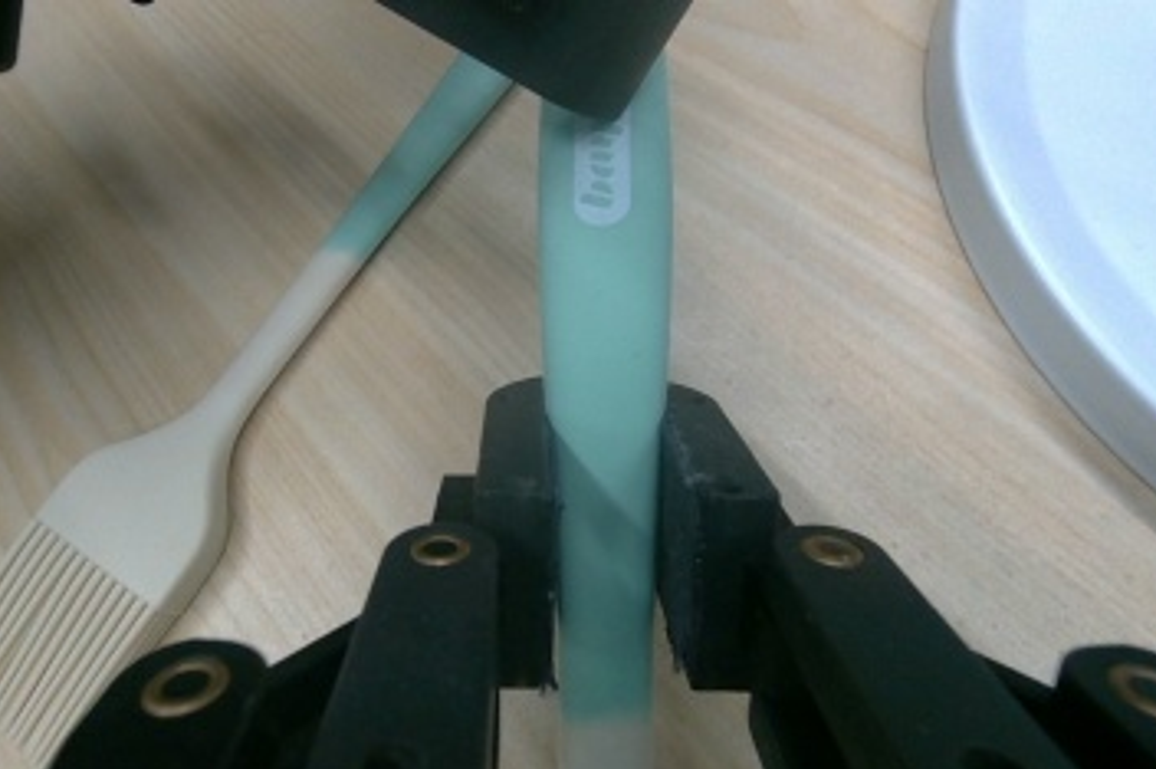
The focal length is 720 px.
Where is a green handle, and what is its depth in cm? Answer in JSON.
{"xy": [602, 310], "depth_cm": 8.0}
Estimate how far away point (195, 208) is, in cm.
15.4
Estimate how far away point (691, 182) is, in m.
0.140
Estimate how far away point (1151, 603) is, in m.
0.103
